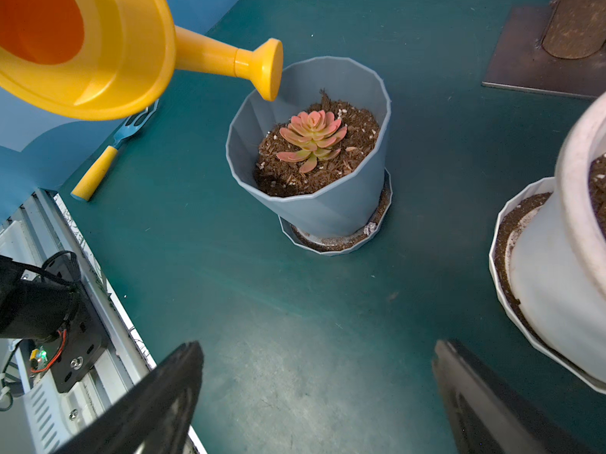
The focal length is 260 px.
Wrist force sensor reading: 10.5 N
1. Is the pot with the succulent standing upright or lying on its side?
Standing upright
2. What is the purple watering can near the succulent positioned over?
The watering can is yellow, not purple, and its spout is over the succulent's pot.
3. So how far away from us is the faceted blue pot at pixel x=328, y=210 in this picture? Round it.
About 8 inches.
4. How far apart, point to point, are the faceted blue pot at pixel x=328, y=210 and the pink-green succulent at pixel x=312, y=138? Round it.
About 3 inches.
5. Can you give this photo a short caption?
Watering can above a potted succulent
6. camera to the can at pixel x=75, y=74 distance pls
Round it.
About 6 inches.
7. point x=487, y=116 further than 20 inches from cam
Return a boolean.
False
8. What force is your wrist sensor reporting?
10.5 N
